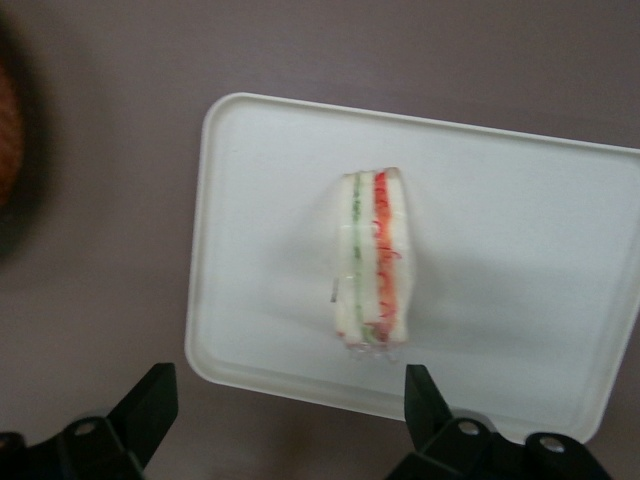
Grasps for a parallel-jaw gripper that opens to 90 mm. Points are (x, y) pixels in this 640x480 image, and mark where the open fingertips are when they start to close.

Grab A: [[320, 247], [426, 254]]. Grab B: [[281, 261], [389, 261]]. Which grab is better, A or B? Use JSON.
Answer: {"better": "A", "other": "finger_hits_object"}

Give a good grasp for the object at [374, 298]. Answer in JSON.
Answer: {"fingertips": [[321, 257], [425, 255]]}

